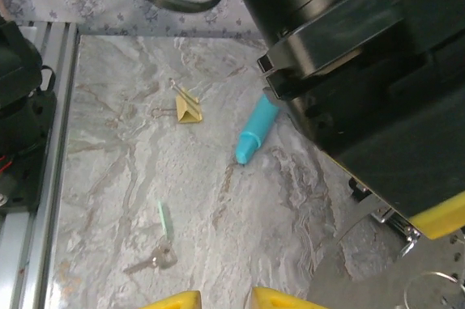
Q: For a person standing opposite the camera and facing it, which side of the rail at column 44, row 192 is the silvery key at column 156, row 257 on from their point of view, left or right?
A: left
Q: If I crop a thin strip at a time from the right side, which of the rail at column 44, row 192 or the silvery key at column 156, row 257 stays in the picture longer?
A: the rail
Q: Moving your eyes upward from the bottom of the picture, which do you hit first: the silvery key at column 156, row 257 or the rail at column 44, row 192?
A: the silvery key
